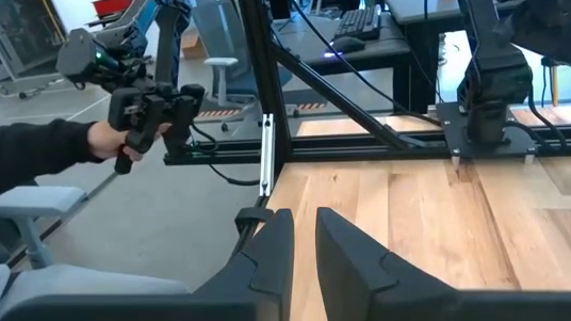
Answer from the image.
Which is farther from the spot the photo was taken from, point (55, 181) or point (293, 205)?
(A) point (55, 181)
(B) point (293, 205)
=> A
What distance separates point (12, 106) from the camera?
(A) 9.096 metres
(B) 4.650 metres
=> B
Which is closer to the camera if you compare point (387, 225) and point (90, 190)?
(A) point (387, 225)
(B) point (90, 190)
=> A
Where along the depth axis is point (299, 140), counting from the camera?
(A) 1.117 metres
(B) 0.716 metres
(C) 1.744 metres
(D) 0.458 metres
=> B
